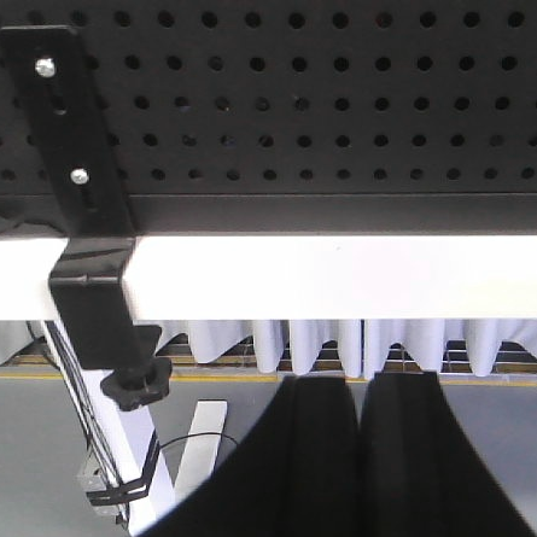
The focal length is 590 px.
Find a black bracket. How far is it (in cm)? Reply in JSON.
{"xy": [46, 63], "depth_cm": 23.0}
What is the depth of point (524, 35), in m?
0.229
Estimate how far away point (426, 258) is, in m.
0.276
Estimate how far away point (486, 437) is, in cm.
122.5
